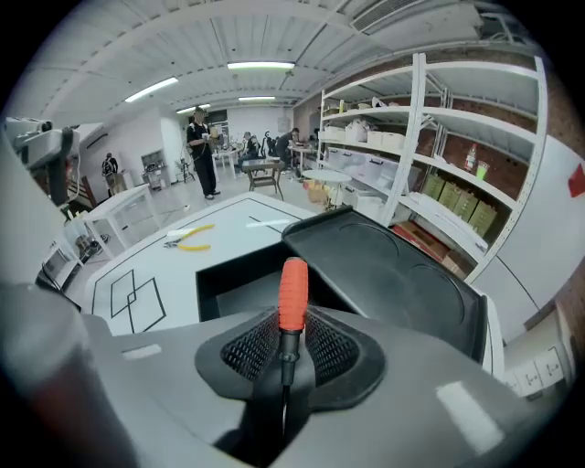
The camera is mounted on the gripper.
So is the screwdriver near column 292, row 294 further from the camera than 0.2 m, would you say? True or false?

false

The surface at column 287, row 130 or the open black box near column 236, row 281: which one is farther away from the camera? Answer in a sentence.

Between the surface at column 287, row 130 and the open black box near column 236, row 281, the more distant from the lens is the surface at column 287, row 130.

